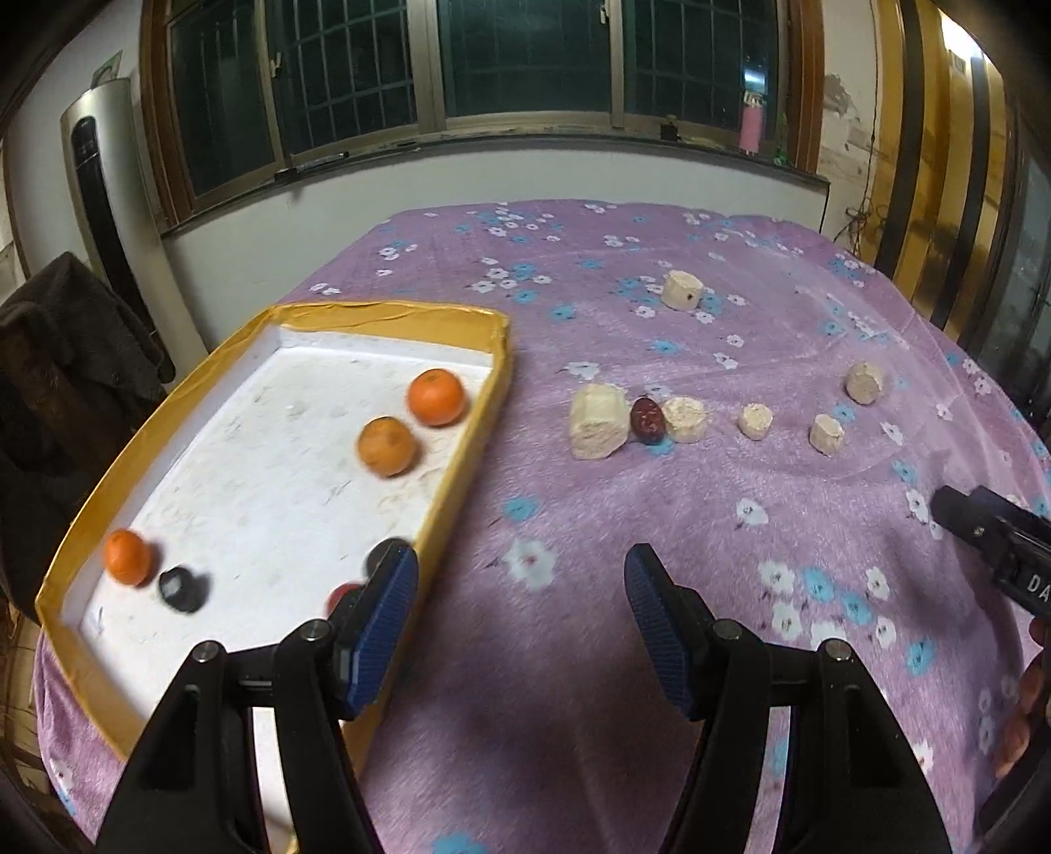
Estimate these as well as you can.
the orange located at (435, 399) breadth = 1.2 inches
